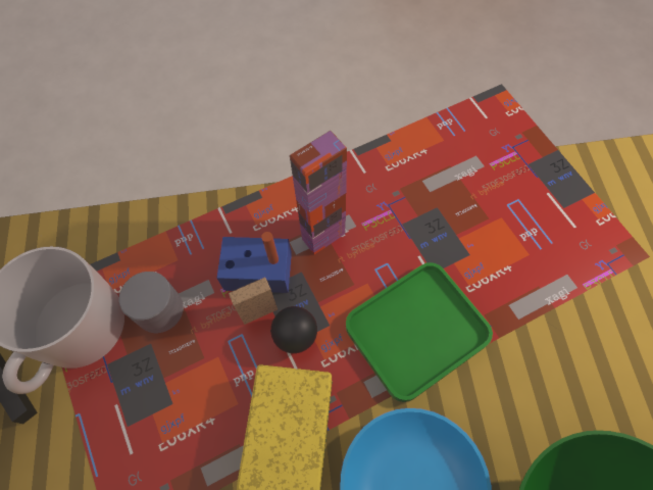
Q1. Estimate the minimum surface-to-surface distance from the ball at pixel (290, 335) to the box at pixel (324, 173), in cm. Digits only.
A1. 6

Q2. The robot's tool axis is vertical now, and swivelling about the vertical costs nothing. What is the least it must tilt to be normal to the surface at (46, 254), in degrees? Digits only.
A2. 89

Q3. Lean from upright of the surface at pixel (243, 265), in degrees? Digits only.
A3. 90

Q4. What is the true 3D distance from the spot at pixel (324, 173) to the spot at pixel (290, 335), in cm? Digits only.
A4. 15

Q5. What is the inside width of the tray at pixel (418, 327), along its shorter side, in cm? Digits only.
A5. 9

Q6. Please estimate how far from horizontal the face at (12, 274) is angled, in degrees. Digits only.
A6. 89

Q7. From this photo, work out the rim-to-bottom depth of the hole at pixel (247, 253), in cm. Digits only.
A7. 1

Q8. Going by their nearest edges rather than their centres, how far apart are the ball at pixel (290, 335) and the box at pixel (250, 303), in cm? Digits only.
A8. 1

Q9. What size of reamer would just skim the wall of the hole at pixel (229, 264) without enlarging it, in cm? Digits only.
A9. 1

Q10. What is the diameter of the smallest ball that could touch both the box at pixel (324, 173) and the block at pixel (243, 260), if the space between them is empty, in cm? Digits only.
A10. 2

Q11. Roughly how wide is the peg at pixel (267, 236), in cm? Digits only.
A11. 1

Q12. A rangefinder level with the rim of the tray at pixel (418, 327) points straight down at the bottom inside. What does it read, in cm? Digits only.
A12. 1

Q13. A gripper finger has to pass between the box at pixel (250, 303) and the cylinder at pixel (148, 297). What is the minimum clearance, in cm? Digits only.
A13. 6

